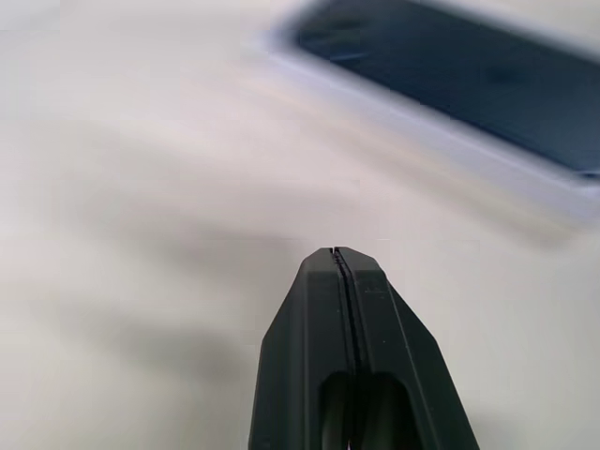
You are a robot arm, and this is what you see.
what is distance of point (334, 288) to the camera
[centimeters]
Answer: 7.1 cm.
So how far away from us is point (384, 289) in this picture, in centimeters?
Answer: 7.0 cm.
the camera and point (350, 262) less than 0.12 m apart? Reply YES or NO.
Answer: YES.
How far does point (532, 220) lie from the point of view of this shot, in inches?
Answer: 4.7 in.
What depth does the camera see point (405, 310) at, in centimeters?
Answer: 6.7 cm.
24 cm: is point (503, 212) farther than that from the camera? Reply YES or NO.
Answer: NO.
